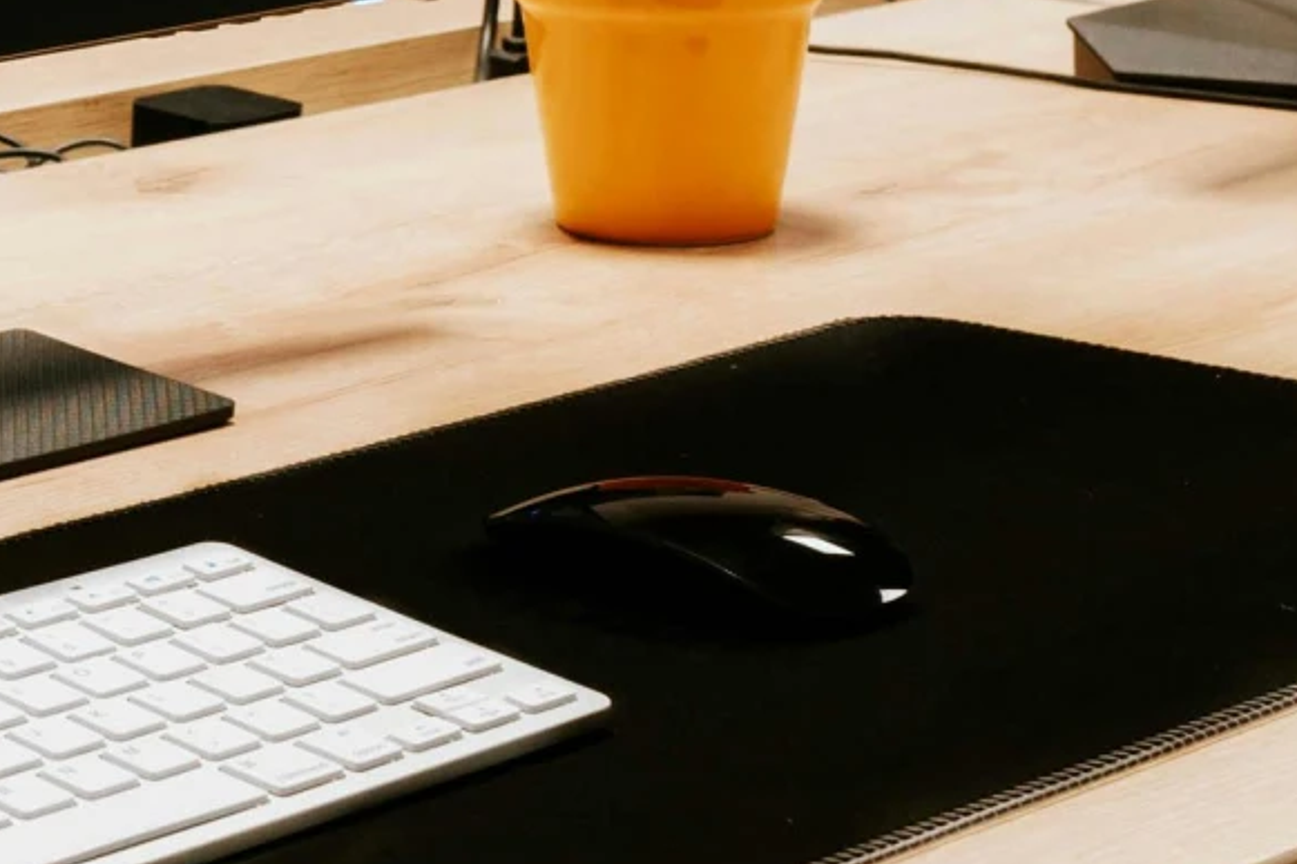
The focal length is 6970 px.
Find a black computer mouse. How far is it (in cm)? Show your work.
Position in the image: (711, 552)
Edges: (490, 521), (909, 586)
Size in the image = sqrt((909 - 490)**2 + (586 - 521)**2) = 424 px
Real size ~ 8.7 cm
Depth = focal length * real size / size in the image = 6970 * 8.7 / 424 = 143.0 cm
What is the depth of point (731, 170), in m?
1.783
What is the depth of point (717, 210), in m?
1.786
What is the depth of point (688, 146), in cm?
177.9
